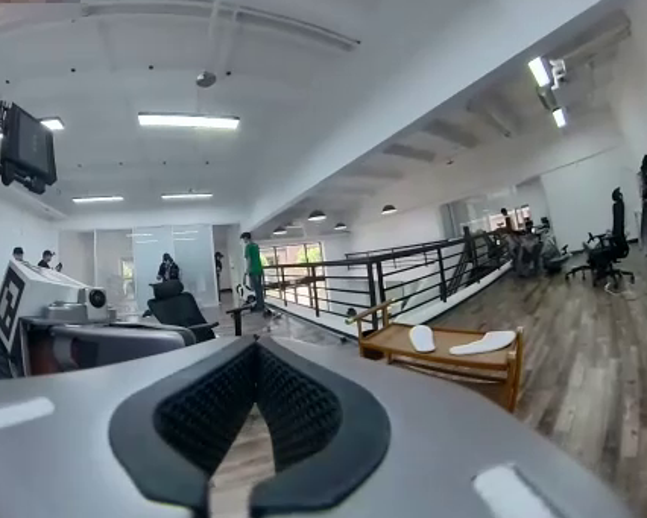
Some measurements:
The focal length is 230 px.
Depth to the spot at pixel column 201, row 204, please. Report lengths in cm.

546.0 centimeters.

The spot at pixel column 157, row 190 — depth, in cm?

476.8 centimeters.

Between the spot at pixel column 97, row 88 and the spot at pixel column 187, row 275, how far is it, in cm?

479.6 centimeters.

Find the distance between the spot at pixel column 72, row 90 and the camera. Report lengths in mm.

1259 millimeters.

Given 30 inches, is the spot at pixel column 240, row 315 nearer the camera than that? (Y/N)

N.

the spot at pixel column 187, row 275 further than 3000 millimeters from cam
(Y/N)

Y.

